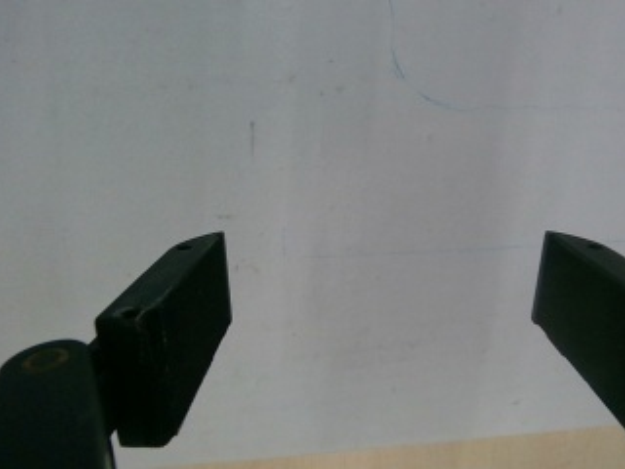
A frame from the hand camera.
What distance is the spot at 502,397 from the camera at?
A. 24.9 cm
B. 13.5 cm
-> A. 24.9 cm
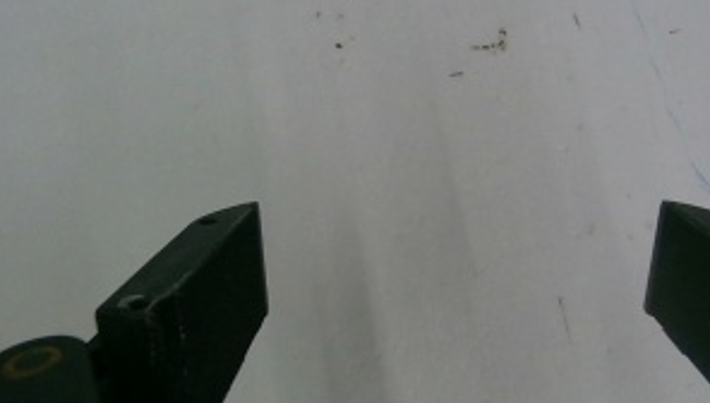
What distance is the spot at 406,3 from the camera at?
A. 8.6 cm
B. 18.3 cm
-> B. 18.3 cm
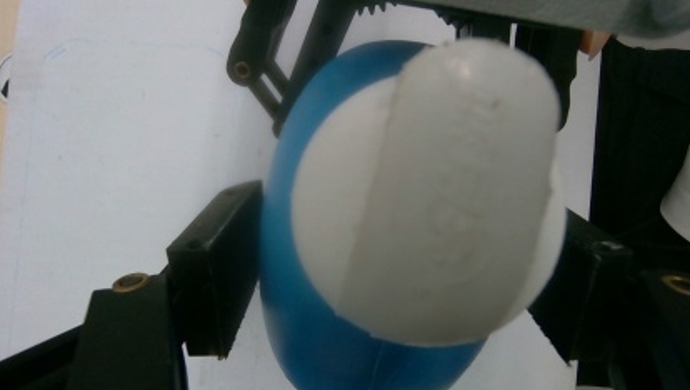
What distance is the spot at 174,290 from the camera at?
A. 3.4 cm
B. 7.0 cm
-> B. 7.0 cm
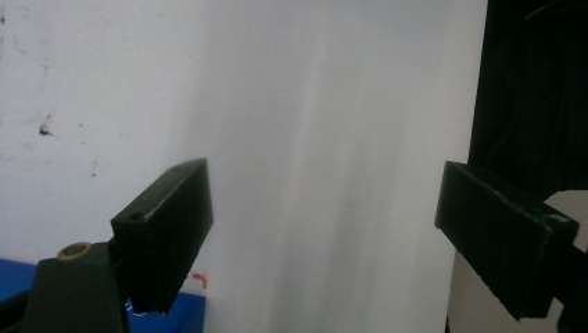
What distance is the spot at 488,169 from the camera at?
A. 13.8 cm
B. 58.5 cm
C. 28.4 cm
-> C. 28.4 cm
